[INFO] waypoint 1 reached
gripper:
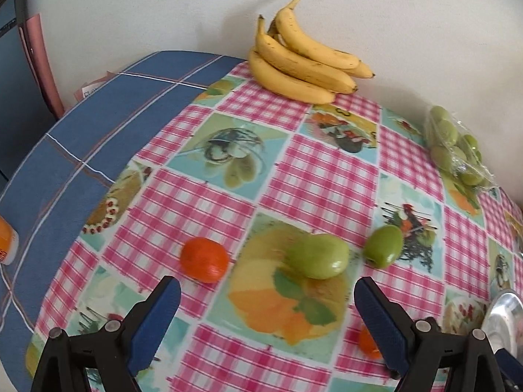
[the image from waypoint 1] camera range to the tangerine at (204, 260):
165mm.
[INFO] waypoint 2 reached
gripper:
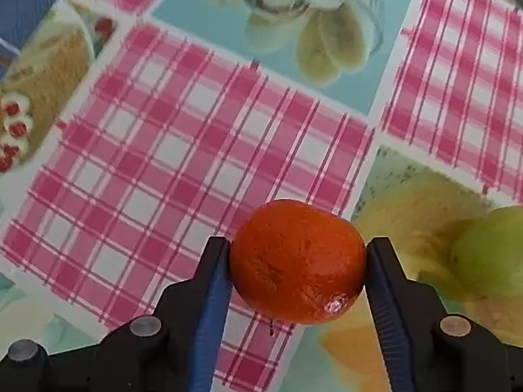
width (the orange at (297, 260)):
38mm.
